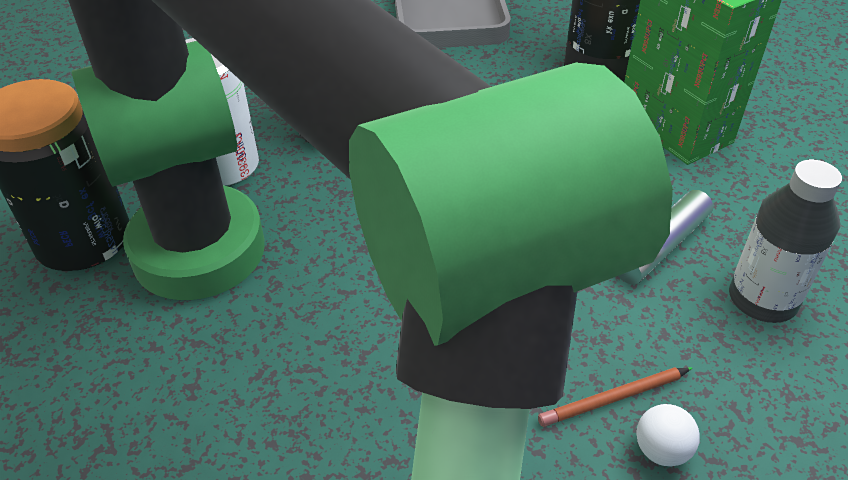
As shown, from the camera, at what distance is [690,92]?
0.710 meters

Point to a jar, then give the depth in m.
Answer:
(57, 177), 0.593 m

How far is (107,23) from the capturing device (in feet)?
1.622

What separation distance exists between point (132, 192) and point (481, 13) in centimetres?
45.8

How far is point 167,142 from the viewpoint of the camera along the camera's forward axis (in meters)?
0.544

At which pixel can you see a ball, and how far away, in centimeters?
[668,435], 50.8 centimeters

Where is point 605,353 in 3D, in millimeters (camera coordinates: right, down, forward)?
(136, 85, 598)

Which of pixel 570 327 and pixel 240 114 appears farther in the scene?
pixel 240 114

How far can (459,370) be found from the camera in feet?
0.901

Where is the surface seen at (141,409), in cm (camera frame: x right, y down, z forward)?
(-20.1, 12.1, 56.8)

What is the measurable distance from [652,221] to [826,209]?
0.334 m

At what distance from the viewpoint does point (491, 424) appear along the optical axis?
28.7 centimetres

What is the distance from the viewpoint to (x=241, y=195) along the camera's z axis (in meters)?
0.676

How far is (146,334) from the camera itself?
0.616 m

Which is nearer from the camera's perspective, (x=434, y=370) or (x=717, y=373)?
(x=434, y=370)

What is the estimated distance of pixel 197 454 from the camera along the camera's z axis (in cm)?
54.3

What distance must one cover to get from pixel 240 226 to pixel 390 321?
0.147 meters

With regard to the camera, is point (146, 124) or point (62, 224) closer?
point (146, 124)

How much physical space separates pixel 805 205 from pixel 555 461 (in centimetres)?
24.5
